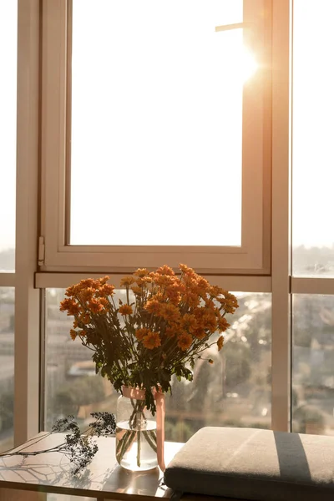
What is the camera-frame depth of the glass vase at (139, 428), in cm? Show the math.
Edge pixels: (134, 398), (136, 471)
True size across the line of sight: about 16.9 cm
Apparent size = sqrt((136 - 134)^2 + (471 - 398)^2) = 73 px
Focal length: about 610 px
Depth = focal length * true size / apparent size = 610 * 16.9 / 73 = 141.2 cm
